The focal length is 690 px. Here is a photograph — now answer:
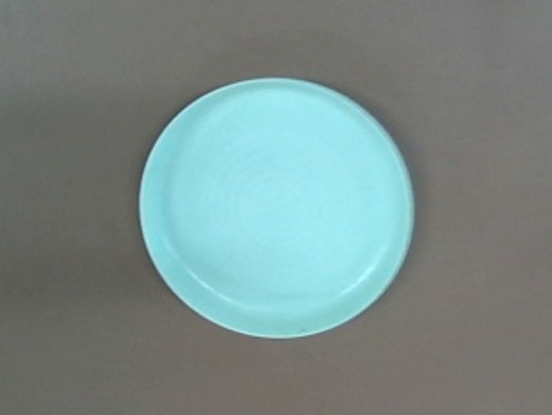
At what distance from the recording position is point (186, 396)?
0.541 meters

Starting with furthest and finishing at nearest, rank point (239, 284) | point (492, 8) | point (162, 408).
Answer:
point (162, 408) > point (239, 284) > point (492, 8)

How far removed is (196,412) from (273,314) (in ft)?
0.353

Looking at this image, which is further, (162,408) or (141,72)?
(162,408)

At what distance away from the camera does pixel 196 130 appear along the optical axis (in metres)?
0.478

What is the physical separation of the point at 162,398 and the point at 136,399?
21mm

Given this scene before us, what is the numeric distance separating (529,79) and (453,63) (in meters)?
0.053

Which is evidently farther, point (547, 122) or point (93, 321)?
point (93, 321)

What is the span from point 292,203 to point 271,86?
8.2 centimetres

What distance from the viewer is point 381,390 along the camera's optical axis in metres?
0.530

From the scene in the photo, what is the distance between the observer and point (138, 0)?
18.05 inches

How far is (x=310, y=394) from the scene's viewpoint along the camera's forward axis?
0.534 meters

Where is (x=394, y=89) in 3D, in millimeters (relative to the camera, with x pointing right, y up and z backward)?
(80, 78, -464)

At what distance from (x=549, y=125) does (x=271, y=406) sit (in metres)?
0.298

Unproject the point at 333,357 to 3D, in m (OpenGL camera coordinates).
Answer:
(0.045, -0.115, -0.524)

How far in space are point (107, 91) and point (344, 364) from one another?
0.260 meters

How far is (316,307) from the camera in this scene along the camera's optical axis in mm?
510

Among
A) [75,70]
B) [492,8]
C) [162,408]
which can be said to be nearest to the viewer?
[492,8]

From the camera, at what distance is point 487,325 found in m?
0.509

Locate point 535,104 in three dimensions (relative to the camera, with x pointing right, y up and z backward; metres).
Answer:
(0.176, 0.070, -0.460)

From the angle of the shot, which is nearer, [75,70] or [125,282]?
[75,70]

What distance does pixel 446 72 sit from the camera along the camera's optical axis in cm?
45.8

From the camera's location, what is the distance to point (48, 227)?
0.507m
